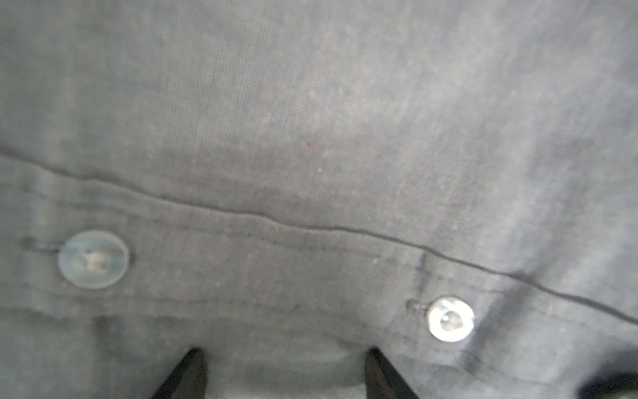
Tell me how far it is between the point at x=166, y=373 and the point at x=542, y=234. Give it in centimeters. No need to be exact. They're about 13 cm apart.
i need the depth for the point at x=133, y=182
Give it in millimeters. The depth is 79 mm.
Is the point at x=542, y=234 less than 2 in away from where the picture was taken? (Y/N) N
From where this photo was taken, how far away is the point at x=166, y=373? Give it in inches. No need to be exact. The depth is 3 in.
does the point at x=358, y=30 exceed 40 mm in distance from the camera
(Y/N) Y
